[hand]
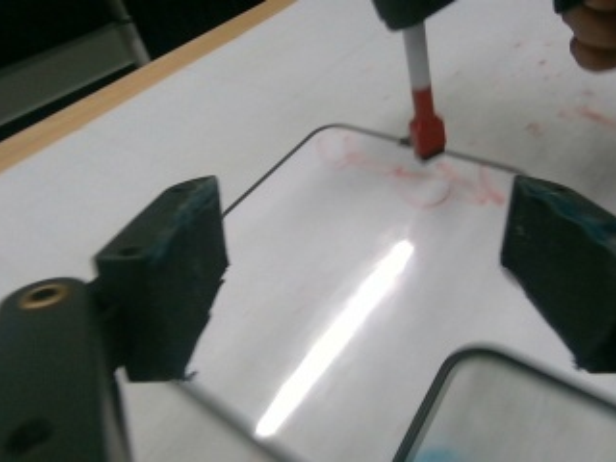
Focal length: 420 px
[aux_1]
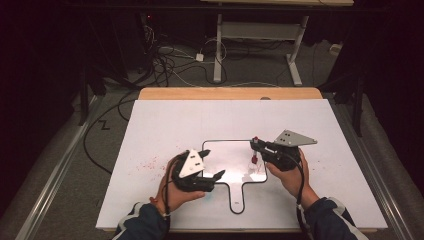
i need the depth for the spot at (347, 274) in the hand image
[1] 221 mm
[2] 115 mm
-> 1
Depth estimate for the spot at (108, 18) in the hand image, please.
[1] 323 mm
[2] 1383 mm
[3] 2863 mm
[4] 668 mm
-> 2
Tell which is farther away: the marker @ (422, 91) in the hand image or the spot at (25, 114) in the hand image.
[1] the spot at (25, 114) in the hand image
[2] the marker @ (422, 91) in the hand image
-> 1
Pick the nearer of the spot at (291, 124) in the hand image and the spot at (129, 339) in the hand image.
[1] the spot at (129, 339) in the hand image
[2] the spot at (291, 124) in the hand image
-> 1
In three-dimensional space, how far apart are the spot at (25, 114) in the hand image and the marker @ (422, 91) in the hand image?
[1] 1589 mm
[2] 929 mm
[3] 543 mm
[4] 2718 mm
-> 1
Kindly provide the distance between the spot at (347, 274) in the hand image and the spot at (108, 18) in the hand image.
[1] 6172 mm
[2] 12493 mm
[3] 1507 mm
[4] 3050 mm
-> 3
